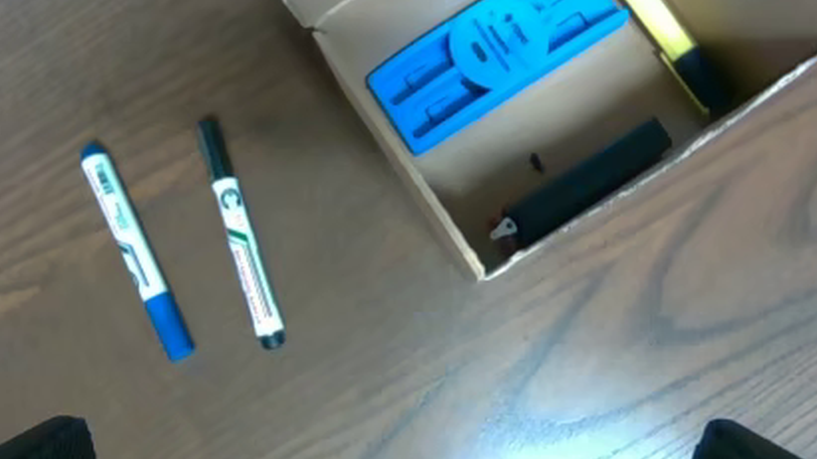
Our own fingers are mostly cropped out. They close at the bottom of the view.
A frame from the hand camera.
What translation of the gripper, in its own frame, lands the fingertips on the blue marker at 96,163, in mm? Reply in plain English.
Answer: You'd move 171 mm left, 62 mm down and 286 mm forward.
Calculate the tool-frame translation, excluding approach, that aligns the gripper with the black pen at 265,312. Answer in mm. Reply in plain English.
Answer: Aligning the claw with the black pen at 265,312 in the gripper's own frame takes 67 mm left and 130 mm down.
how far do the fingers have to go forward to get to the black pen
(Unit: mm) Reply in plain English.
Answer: Something like 231 mm.
